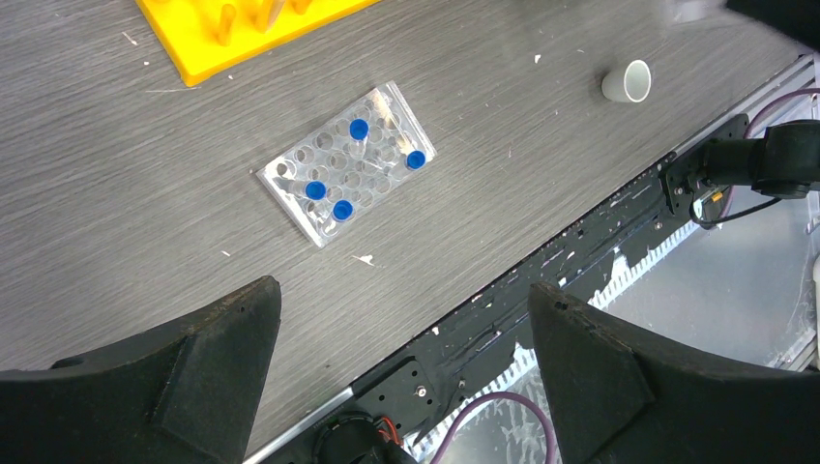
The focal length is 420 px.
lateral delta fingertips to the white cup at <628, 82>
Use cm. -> right: 24.7 centimetres
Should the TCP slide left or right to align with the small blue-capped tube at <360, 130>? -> left
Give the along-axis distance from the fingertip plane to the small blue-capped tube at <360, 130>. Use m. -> roughly 0.160 metres
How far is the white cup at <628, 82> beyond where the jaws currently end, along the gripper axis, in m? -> roughly 0.346 metres
